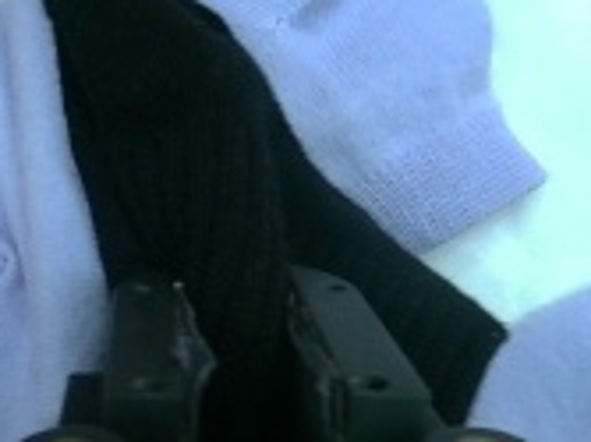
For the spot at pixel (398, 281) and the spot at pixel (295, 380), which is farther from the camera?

the spot at pixel (398, 281)

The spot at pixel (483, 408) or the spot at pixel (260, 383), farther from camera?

the spot at pixel (483, 408)

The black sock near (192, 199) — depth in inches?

3.7 inches

